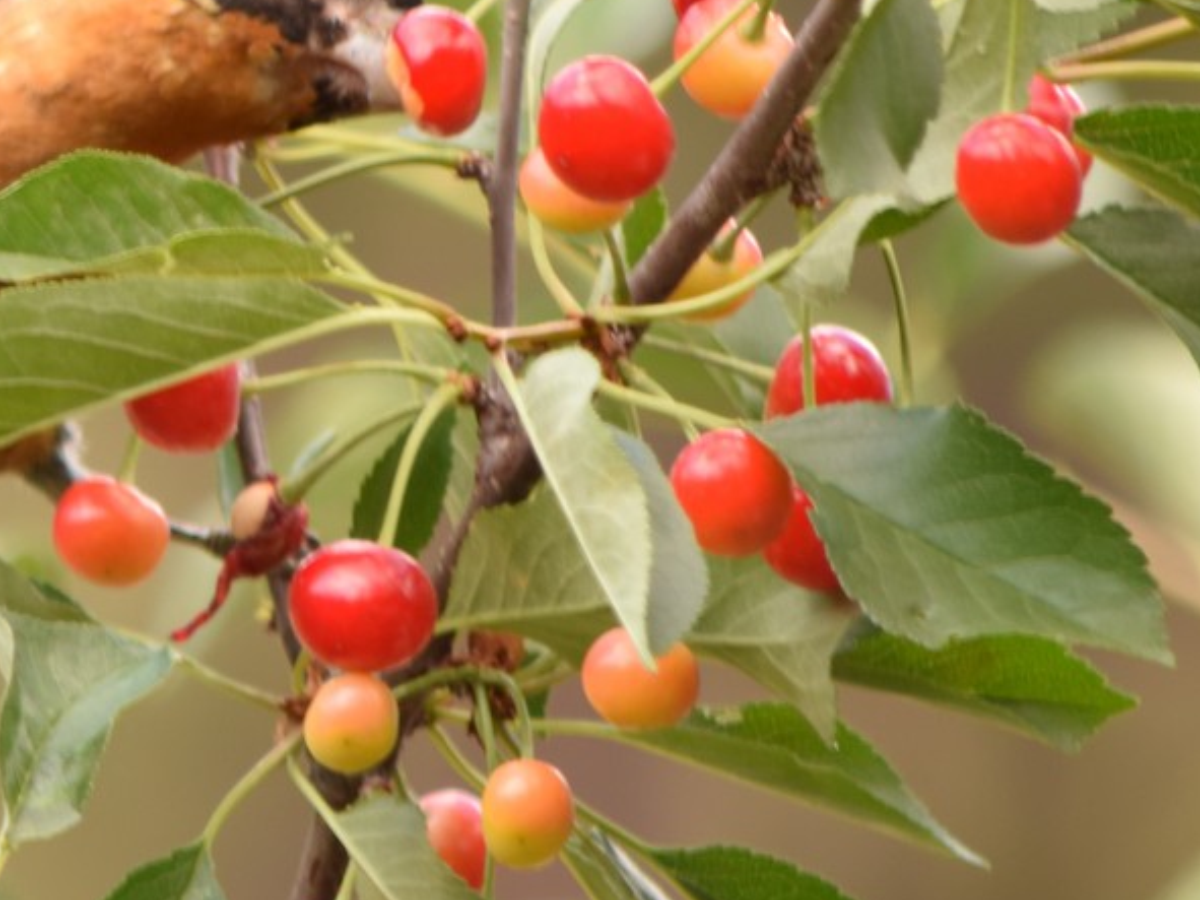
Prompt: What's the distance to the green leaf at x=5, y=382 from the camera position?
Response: ~411mm.

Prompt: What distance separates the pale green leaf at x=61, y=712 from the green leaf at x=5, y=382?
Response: ~39mm.

